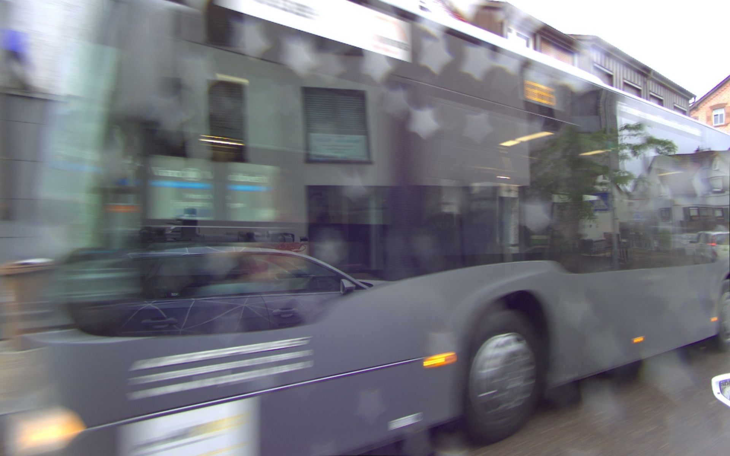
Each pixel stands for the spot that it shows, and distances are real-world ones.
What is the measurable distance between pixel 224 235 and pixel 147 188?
0.36 meters

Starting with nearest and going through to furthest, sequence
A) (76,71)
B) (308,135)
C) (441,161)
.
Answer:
(76,71), (308,135), (441,161)

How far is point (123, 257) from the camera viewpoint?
58.1 inches

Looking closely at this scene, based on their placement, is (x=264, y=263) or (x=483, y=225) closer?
(x=264, y=263)

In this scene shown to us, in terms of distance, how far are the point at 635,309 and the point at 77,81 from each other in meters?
4.59

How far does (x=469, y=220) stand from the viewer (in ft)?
9.92

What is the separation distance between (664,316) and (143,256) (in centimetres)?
474

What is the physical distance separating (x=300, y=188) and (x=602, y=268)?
9.87ft

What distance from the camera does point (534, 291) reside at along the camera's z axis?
285cm

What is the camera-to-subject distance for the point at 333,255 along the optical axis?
2421 mm

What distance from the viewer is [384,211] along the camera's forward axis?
218 centimetres

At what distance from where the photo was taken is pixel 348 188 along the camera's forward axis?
2312mm

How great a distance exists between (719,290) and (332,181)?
5604mm

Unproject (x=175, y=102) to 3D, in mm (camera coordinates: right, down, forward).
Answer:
(-784, -506, 1530)

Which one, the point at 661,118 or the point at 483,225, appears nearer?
the point at 483,225

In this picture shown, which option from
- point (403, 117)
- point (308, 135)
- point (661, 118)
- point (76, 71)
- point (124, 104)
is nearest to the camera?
point (124, 104)

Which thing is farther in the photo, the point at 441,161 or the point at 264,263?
the point at 441,161

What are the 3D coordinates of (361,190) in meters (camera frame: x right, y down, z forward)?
(-0.04, -0.23, 2.28)

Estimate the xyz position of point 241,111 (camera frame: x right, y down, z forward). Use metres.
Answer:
(-0.64, -0.58, 1.88)

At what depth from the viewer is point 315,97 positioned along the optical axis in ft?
6.51

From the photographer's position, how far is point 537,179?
6439 millimetres

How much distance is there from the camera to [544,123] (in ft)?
9.81

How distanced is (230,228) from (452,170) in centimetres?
437
